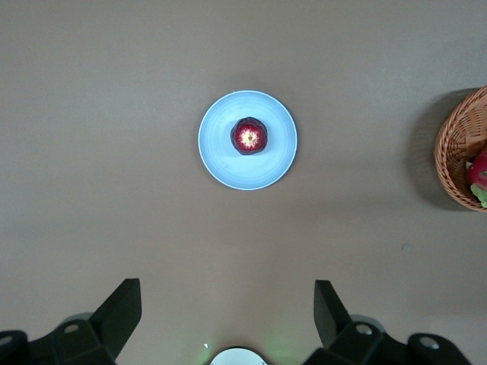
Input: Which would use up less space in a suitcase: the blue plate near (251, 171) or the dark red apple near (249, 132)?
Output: The dark red apple.
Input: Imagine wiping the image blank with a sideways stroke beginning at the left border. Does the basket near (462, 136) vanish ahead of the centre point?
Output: No.
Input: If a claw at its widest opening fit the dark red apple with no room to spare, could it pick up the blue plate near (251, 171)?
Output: No.
